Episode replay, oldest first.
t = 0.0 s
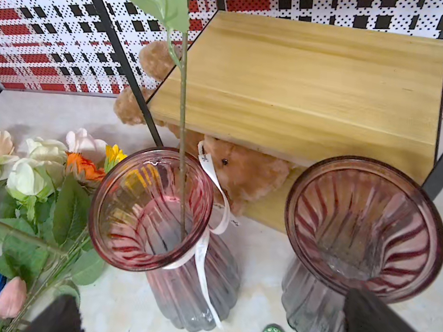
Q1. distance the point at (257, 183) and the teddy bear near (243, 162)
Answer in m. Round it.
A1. 0.03 m

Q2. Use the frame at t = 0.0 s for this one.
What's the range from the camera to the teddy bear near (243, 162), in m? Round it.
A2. 0.39 m

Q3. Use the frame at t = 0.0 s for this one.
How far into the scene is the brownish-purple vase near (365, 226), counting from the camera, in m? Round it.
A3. 0.26 m

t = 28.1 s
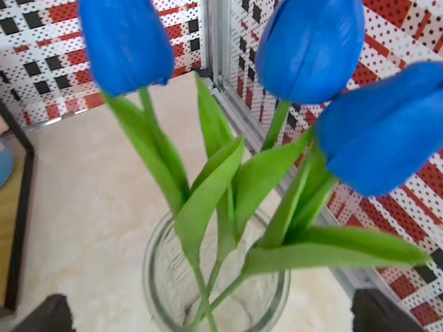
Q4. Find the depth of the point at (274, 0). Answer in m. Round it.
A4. 0.38 m

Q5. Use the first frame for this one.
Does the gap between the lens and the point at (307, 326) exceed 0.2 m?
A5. yes

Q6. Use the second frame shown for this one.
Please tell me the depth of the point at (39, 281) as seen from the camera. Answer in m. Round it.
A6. 0.36 m

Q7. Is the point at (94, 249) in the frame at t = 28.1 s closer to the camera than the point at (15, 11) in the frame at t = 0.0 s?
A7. yes

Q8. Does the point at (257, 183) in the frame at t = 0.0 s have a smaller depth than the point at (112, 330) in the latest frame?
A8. no

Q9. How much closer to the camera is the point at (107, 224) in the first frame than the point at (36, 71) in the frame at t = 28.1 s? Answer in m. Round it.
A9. 0.21 m

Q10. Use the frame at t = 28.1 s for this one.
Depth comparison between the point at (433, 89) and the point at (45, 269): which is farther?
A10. the point at (45, 269)

